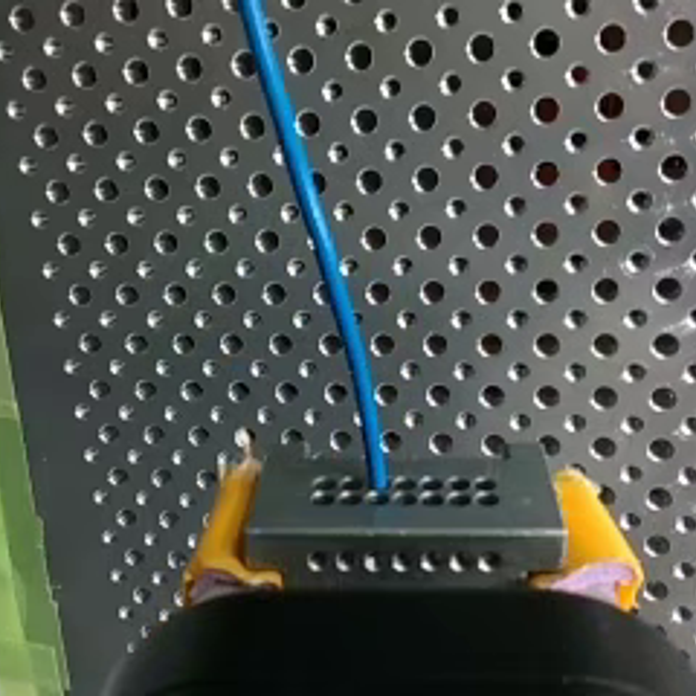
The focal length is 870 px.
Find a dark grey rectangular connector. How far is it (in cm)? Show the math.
Location: (462, 529)
Edges: (250, 519), (557, 515)
Apparent size = √((557 − 250)² + (519 − 515)²) = 307 px
Actual size ≈ 3.8 cm
Depth = focal length × actual size ÷ apparent size = 870 × 3.8 ÷ 307 = 10.8 cm
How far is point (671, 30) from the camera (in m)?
0.268
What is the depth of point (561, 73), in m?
0.278
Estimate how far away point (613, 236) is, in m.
0.297
